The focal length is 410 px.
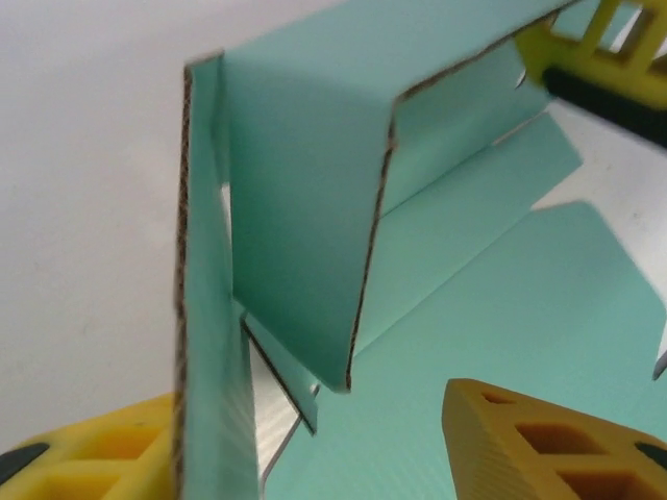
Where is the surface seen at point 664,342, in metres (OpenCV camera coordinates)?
(0.171, 0.047, 0.207)

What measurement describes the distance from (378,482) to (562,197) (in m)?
0.167

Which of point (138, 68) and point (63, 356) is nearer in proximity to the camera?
point (63, 356)

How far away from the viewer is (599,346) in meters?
0.195

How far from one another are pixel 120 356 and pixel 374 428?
0.310 ft

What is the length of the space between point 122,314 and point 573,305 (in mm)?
198

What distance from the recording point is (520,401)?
78 millimetres

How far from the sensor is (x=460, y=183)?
19.6cm

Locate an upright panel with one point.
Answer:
(208, 313)

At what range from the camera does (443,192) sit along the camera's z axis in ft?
0.628

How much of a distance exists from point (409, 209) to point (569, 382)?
107 millimetres

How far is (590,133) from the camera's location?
0.233 metres

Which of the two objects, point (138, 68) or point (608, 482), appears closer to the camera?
point (608, 482)

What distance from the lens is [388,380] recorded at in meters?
0.161

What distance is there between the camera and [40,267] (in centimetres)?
13.4

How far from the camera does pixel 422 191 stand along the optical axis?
7.40 inches

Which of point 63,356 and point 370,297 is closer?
point 63,356

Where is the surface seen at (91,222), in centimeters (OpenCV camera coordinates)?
(-8.4, -1.0, 14.2)

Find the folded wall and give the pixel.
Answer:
(302, 208)
